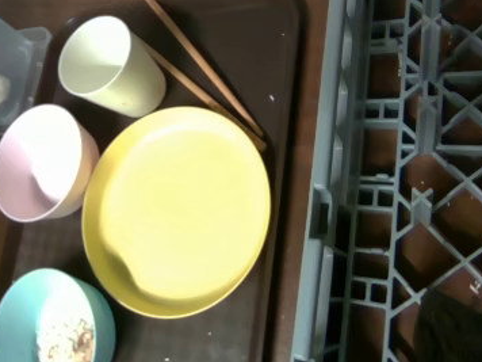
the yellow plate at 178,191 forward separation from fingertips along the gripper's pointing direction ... 28 centimetres
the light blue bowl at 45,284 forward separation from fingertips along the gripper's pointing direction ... 25 centimetres
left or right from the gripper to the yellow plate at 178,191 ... left
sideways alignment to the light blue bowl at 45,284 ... 14 centimetres to the left
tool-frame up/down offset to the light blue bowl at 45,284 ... 19 centimetres down
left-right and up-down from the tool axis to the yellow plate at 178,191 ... 2 centimetres to the left, 11 centimetres down
